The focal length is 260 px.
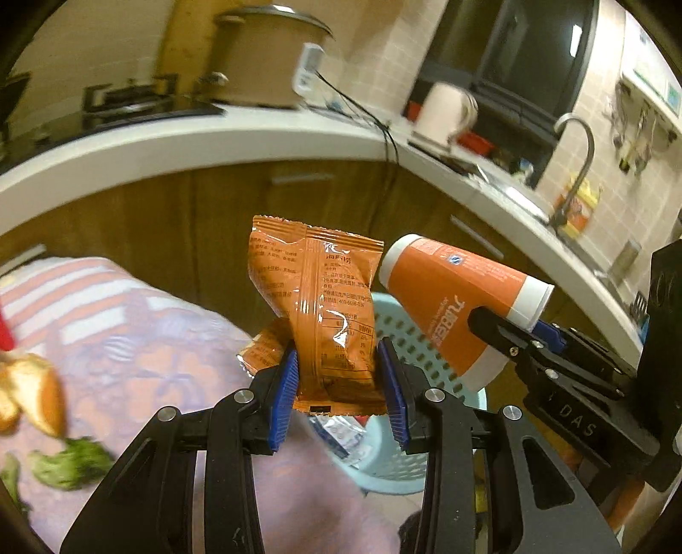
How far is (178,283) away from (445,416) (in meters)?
0.444

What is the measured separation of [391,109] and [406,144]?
648mm

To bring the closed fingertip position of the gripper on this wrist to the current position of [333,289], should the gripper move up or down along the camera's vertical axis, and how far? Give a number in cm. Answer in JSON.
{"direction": "up", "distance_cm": 3.1}

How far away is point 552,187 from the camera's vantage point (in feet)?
2.309

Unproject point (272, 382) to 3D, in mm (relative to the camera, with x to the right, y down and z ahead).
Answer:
(-23, 34, 83)

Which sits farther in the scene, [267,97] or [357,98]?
[357,98]

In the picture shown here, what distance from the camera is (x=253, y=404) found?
7.0cm

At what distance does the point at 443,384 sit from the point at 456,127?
77.8 cm

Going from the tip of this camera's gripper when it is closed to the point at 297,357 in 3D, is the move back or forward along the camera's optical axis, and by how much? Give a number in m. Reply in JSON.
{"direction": "back", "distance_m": 0.021}

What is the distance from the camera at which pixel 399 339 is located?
408 millimetres

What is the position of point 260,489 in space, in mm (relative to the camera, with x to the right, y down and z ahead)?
(-52, 135, 126)

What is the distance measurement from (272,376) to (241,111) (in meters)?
0.454

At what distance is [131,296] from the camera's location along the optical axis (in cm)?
18.4

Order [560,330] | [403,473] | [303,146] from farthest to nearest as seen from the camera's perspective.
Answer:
1. [303,146]
2. [403,473]
3. [560,330]

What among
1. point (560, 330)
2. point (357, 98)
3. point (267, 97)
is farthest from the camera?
point (357, 98)

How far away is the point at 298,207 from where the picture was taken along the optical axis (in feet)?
1.589

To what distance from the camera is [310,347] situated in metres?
0.109

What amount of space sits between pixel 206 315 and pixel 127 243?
0.601 ft

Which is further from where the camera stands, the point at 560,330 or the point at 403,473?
the point at 403,473

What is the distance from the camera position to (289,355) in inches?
3.96

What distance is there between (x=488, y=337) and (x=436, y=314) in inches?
1.72

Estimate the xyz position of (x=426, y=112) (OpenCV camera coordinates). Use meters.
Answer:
(0.294, -0.585, 0.730)

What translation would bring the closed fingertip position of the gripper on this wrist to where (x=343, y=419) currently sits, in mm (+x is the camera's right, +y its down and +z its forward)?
(5, 194, 264)

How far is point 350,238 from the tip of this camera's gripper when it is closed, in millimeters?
61

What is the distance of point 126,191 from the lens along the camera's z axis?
0.224 meters

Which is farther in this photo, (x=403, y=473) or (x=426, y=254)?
(x=403, y=473)

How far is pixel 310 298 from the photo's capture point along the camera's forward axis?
0.119 m
